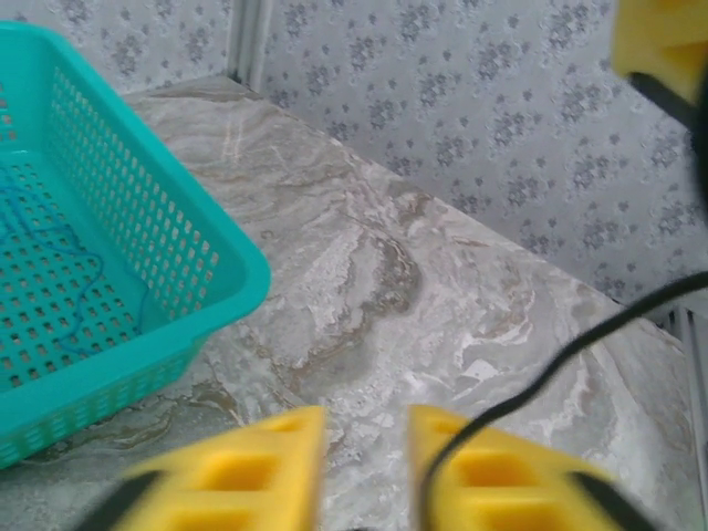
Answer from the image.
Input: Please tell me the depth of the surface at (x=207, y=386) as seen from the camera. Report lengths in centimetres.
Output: 29.3 cm
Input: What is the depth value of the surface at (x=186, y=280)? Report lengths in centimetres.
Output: 28.0 cm
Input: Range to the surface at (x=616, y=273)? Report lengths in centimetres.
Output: 58.7 cm
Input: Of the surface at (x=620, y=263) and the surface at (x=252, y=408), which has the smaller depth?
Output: the surface at (x=252, y=408)
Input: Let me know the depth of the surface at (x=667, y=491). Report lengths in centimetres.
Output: 34.6 cm
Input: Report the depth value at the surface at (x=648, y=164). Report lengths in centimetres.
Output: 50.9 cm
